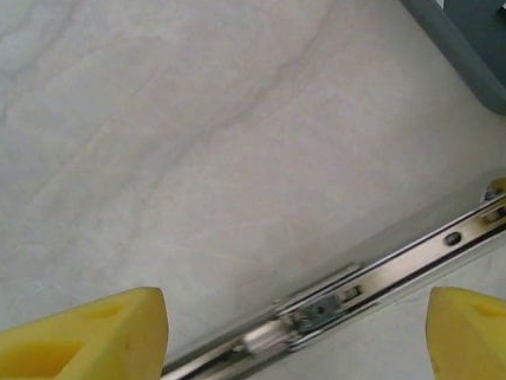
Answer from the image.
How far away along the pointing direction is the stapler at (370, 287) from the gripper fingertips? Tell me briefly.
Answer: 10.3 cm from the fingertips.
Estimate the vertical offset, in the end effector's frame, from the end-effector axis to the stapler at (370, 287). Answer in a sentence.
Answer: You'd move 9.3 cm down.
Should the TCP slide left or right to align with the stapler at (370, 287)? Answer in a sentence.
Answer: I'm going with right.
